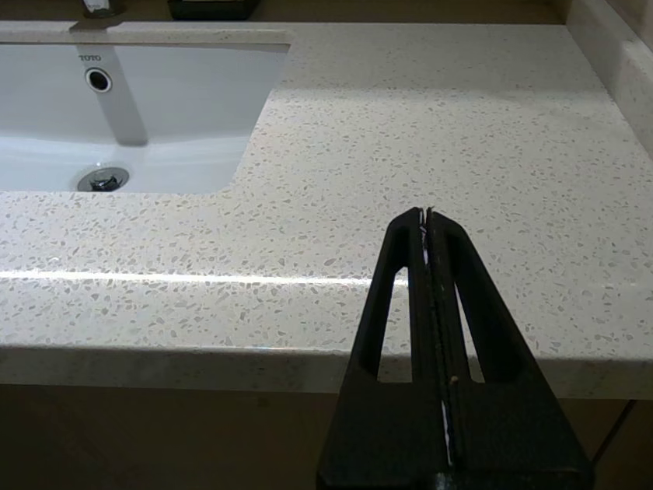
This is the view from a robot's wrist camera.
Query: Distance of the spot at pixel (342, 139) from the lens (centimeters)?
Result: Maybe 37.3 cm.
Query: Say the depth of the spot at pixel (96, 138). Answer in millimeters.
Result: About 655 mm.
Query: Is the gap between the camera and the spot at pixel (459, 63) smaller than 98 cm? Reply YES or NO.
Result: YES.
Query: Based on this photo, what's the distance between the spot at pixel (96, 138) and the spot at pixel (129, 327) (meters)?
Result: Just about 0.470 m.
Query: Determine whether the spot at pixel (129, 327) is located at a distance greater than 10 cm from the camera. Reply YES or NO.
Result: YES.
